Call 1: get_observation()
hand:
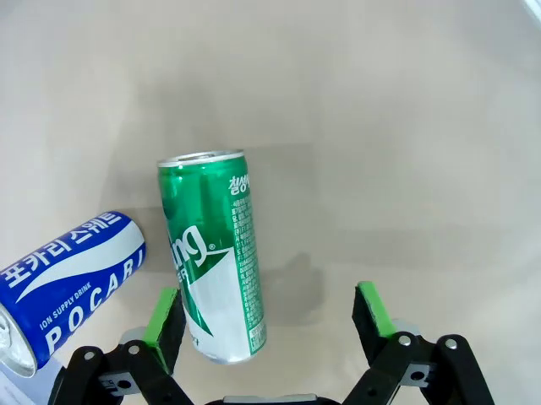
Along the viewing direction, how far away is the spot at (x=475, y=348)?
Approx. 21.8 cm.

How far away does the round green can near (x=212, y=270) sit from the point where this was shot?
Approx. 16.1 cm.

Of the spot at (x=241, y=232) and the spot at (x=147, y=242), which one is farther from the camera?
The spot at (x=147, y=242).

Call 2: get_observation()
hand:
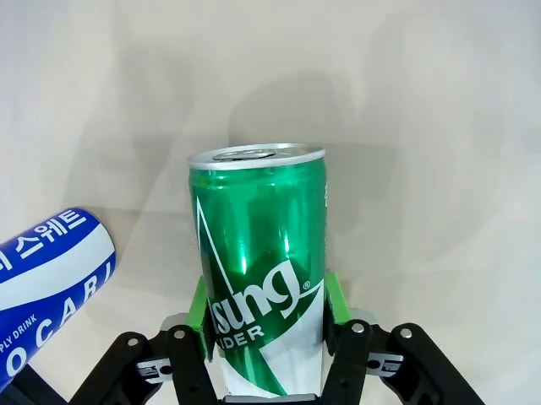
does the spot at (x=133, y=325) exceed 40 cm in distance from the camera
No.

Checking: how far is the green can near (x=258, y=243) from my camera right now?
Approx. 9.8 cm.

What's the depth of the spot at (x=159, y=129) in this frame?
Approx. 14.0 cm.

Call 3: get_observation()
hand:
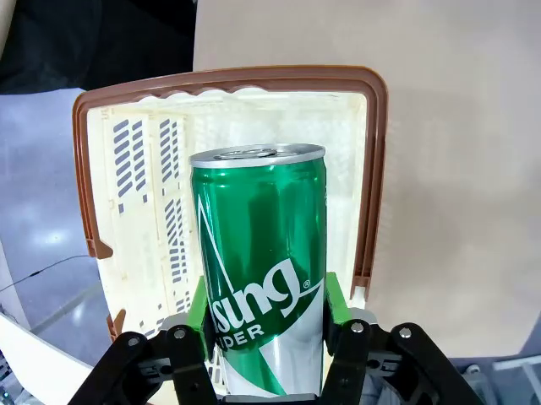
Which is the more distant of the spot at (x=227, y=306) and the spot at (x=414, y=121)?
The spot at (x=414, y=121).

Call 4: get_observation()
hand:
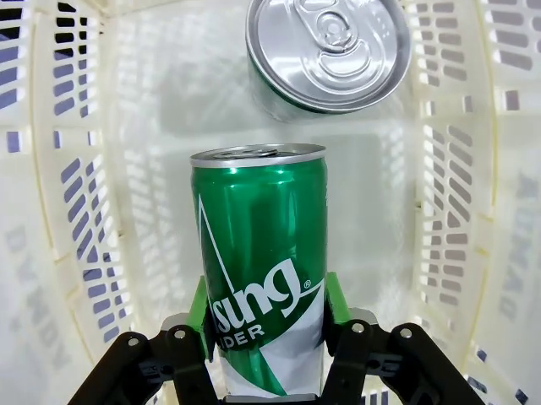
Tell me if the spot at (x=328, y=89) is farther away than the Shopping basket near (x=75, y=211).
No.

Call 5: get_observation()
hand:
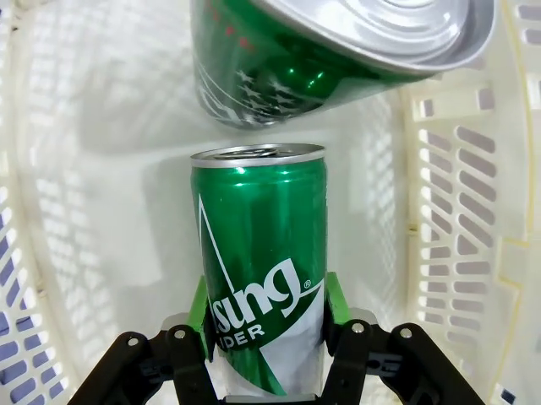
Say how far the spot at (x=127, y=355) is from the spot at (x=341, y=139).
Approx. 15.0 cm.

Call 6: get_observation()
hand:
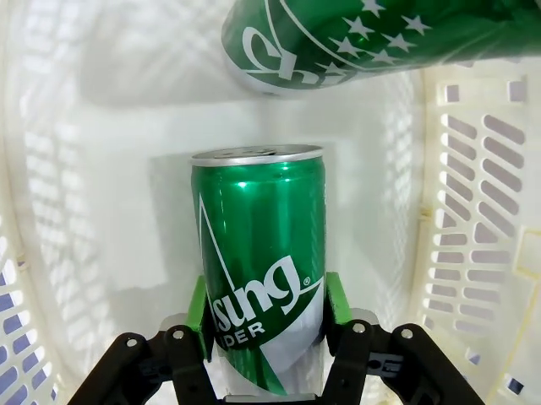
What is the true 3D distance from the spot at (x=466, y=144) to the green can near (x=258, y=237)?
Approx. 12.6 cm.

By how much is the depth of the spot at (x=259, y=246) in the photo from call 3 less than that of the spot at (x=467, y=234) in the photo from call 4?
6.1 cm.

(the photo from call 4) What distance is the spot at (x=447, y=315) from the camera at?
Approx. 18.4 cm.

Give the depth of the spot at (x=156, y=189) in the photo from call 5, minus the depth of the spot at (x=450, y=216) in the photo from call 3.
-20.5 cm.

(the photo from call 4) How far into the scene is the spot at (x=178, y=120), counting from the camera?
Approx. 20.7 cm.

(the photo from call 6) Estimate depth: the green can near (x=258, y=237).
Approx. 9.8 cm.

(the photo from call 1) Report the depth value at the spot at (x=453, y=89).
Approx. 16.9 cm.

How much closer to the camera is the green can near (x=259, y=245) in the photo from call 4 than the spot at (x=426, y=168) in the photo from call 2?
3.3 cm.

